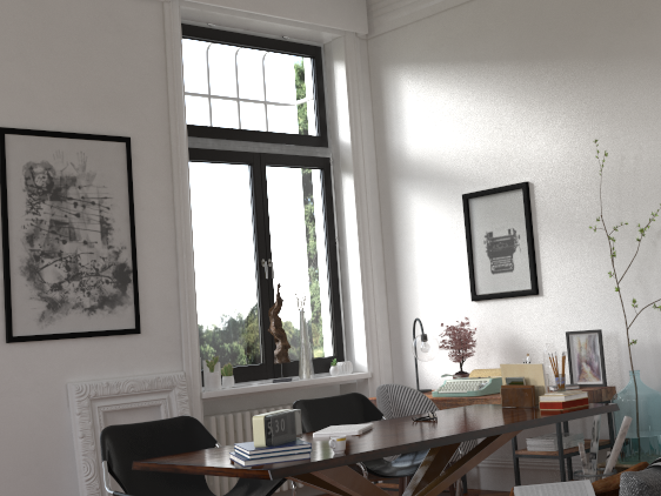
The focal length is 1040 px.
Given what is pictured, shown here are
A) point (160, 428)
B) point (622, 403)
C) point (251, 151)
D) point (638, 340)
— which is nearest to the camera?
point (160, 428)

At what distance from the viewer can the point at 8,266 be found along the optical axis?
21.5 feet

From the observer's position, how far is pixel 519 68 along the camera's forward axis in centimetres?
743

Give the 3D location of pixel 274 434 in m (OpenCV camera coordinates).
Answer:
(-0.22, 0.73, 4.18)

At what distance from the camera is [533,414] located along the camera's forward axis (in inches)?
203

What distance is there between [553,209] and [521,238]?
34 cm

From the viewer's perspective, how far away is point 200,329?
7.73 meters

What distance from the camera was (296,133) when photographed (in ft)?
27.9

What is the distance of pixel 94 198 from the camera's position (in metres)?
6.98

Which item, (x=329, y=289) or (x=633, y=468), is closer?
(x=633, y=468)

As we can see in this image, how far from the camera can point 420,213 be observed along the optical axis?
8231mm

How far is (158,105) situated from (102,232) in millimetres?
1008

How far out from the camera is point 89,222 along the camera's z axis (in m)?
6.94

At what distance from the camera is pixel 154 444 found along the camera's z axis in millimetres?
5434

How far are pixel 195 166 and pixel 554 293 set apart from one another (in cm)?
279

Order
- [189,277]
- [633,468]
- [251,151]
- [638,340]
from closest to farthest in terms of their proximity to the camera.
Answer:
1. [633,468]
2. [638,340]
3. [189,277]
4. [251,151]

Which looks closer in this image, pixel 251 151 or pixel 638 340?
pixel 638 340

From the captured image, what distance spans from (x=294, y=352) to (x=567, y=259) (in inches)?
92.0

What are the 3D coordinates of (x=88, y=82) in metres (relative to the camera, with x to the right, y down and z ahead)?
(-1.59, -1.10, 7.06)

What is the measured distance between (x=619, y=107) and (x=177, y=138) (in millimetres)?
3054

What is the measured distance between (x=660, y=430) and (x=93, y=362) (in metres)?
3.58

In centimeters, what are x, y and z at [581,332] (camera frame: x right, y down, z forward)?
(166, 56, 679)

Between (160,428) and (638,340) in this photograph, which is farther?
(638,340)
